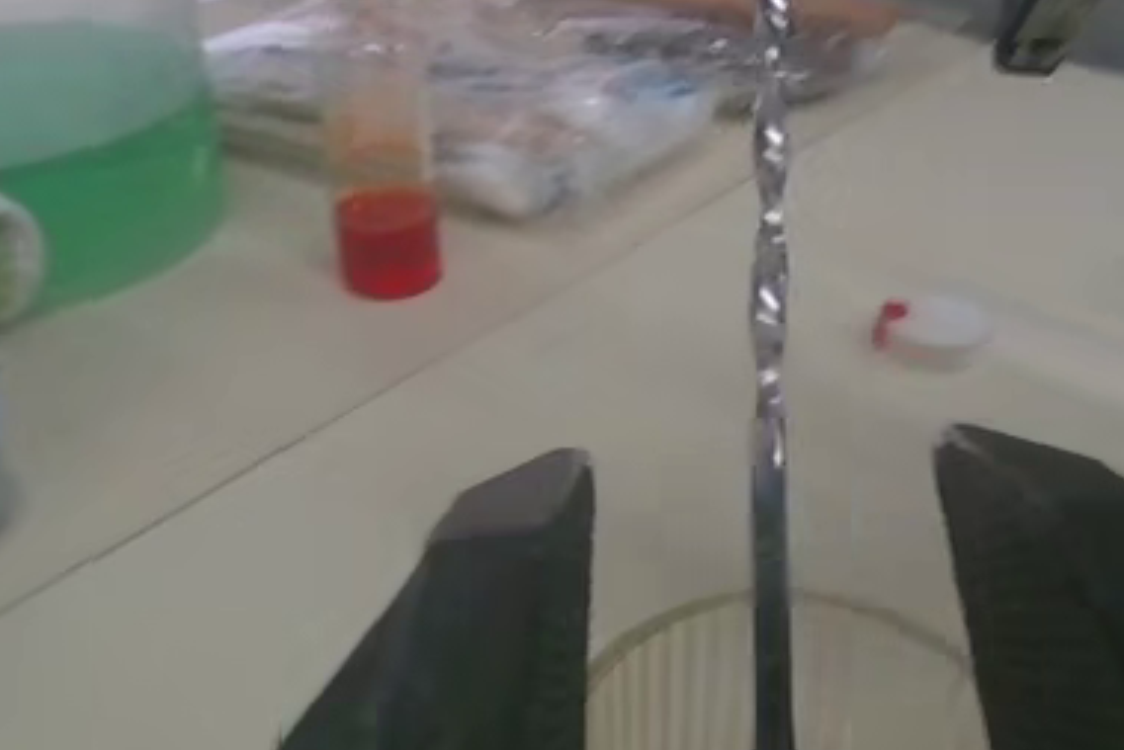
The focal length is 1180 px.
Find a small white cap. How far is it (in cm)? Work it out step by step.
Location: (935, 333)
Edge pixels: (877, 321), (985, 339)
Span in pixels = sqrt((985 - 877)**2 + (339 - 321)**2) = 109 px
Actual span ~ 3.6 cm
Depth = focal length * actual span / span in pixels = 1180 * 3.6 / 109 = 39.0 cm
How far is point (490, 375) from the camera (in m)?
0.381
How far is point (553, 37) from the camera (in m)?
0.578
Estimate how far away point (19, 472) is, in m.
0.333
